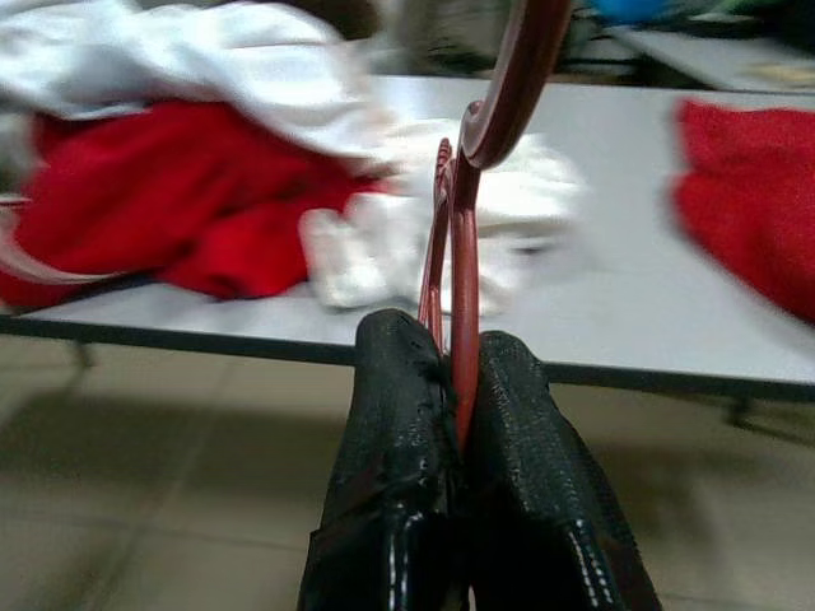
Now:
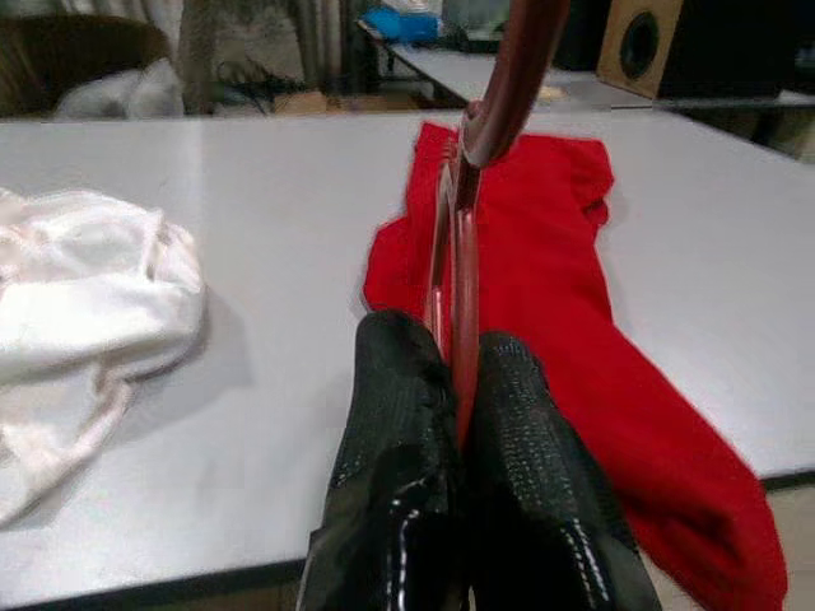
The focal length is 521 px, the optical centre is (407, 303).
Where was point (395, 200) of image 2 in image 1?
[668, 160]
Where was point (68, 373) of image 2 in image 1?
[501, 235]
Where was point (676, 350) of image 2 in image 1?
out of view
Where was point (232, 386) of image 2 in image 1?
[594, 268]
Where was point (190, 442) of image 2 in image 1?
[581, 295]
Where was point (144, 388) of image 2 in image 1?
[531, 259]
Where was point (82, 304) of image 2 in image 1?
[506, 192]
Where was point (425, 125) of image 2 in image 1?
[683, 100]
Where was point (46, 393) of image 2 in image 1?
[489, 246]
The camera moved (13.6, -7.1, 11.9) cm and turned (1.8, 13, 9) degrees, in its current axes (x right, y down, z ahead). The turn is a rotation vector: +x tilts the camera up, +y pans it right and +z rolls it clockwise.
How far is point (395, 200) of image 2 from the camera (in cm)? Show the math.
Same point in image 1: (668, 160)
Lens distortion: small
Without the rotation = (668, 160) rotated by (-1.8, -13, -9) degrees = (511, 161)
Shift in x = 511 - 395 = 116 px
Pixels from centre = 511 - 407 = 104 px
Depth = (focal length * move right - pixels from centre * move ahead) / shift = (521 * 13.6 - 104 * 11.9) / 116 = (7085.6 - 1237.6) / 116 = 5848 / 116 = 50.4 cm
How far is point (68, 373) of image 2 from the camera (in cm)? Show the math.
Same point in image 1: (501, 235)
Lens distortion: small
Without the rotation = (501, 235) rotated by (-1.8, -13, -9) degrees = (372, 248)
Shift in x = 372 - 68 = 304 px
Pixels from centre = 372 - 407 = -35 px
Depth = (focal length * move right - pixels from centre * move ahead) / shift = (521 * 13.6 - (-35) * 11.9) / 304 = (7085.6 - (-416.5)) / 304 = 7502.1 / 304 = 24.7 cm
